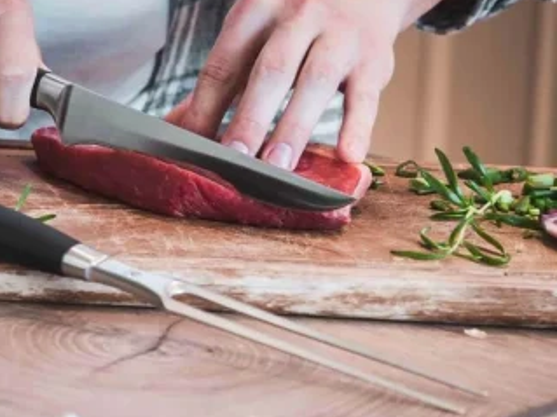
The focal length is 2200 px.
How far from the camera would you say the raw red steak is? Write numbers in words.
One thousand one hundred forty-one millimetres
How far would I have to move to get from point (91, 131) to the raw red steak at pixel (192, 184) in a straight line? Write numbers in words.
Fifty-nine millimetres
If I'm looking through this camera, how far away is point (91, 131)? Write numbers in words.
One thousand one hundred forty-three millimetres
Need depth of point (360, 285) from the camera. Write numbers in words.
One thousand sixty-two millimetres
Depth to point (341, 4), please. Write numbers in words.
One thousand two hundred thirteen millimetres
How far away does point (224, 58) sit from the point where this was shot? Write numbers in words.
One thousand two hundred millimetres
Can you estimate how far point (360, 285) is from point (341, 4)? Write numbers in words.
Two hundred eight millimetres
